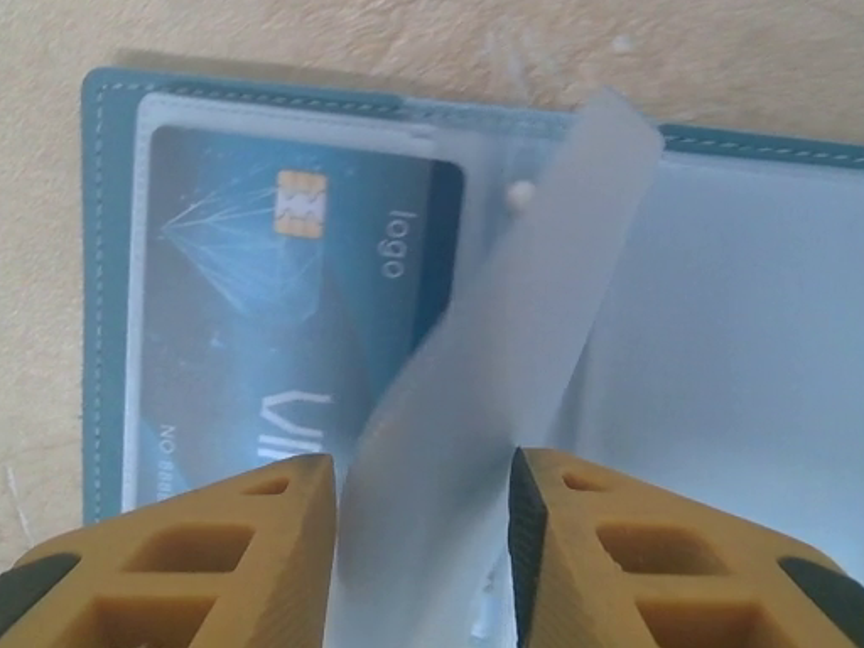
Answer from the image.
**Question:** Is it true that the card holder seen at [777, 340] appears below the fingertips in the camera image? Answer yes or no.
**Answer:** No

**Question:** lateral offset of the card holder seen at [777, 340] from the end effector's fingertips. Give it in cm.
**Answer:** 5.9 right

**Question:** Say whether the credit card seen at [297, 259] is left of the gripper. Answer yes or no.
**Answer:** Yes

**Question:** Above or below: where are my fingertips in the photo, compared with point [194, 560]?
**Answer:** Above

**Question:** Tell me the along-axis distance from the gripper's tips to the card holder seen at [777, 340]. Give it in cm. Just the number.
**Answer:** 2.4

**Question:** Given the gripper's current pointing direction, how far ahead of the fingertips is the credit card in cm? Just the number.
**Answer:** 3.3

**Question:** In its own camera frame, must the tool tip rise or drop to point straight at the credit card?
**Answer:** up

